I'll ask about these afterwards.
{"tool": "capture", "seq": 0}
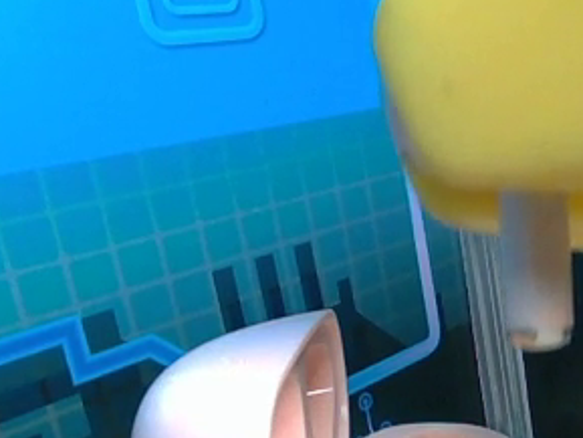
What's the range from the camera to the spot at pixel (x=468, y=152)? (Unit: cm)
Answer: 5.5
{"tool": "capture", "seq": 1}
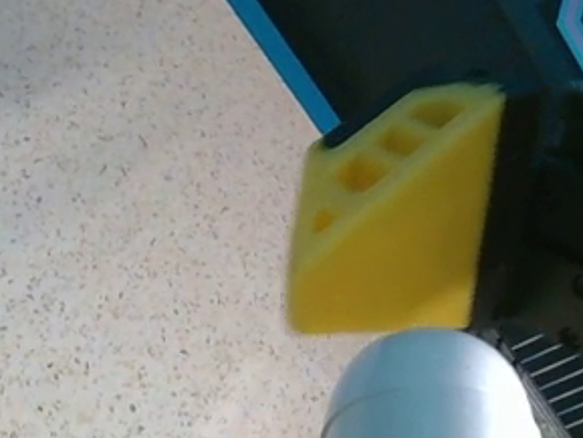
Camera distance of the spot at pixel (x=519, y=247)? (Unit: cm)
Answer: 18.8
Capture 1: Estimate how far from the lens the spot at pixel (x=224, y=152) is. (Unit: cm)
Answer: 54.4
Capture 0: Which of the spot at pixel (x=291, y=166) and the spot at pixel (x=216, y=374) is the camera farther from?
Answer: spot at pixel (x=291, y=166)
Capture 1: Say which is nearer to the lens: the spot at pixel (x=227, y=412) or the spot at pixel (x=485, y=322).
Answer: spot at pixel (x=485, y=322)
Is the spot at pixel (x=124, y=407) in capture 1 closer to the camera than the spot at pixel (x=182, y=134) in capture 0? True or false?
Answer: true
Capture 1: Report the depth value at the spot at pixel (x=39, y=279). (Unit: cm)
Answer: 37.8
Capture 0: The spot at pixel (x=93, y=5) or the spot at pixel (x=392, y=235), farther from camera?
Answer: spot at pixel (x=392, y=235)
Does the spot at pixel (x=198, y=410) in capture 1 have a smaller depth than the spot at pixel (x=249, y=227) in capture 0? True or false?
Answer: true
